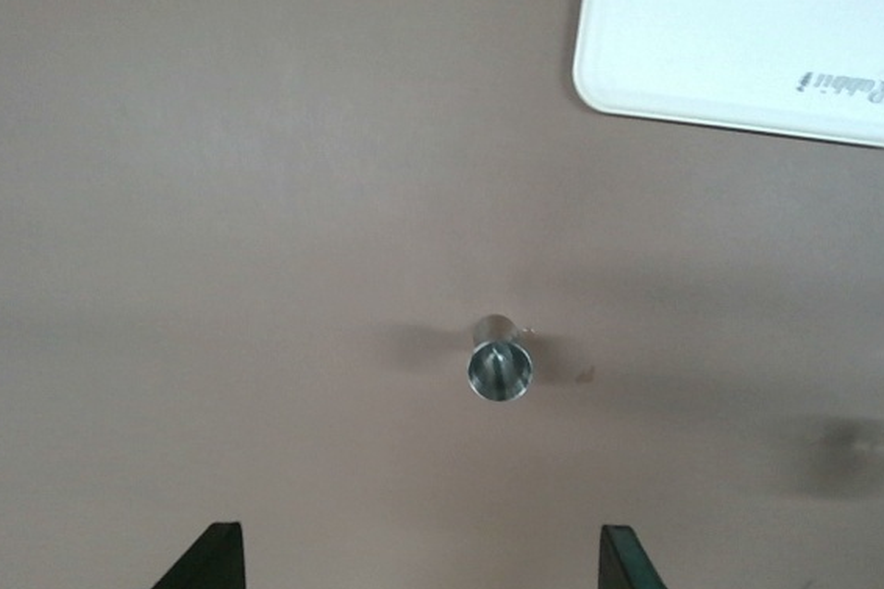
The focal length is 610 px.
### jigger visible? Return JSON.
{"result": true}

